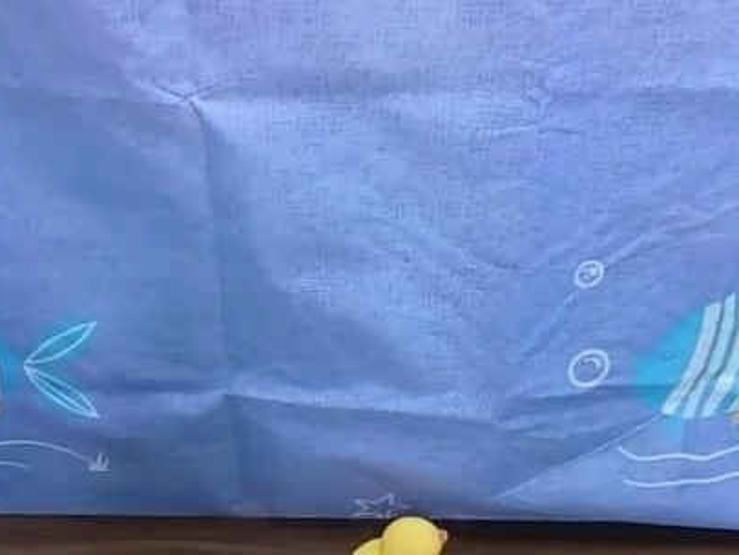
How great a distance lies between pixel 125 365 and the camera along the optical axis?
0.642 m

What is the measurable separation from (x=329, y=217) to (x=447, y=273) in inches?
3.62

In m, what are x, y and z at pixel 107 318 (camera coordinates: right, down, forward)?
(-0.192, 0.034, 0.624)

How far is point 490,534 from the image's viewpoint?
746 mm

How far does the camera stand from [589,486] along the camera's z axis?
0.692 metres

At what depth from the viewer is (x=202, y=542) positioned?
0.732 meters

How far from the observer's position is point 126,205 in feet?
1.907

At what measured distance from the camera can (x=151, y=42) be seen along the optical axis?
52.4 centimetres

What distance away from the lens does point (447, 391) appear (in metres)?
0.635

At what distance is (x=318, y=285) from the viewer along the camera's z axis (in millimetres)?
598

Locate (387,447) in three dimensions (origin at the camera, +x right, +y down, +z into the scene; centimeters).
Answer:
(1.5, 15.2, 67.3)

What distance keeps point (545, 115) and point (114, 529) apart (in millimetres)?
531

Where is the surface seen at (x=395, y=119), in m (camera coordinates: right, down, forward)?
(0.016, -0.106, 0.556)

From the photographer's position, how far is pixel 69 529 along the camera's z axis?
742 mm

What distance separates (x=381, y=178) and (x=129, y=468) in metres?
0.347

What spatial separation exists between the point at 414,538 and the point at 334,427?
0.118 metres
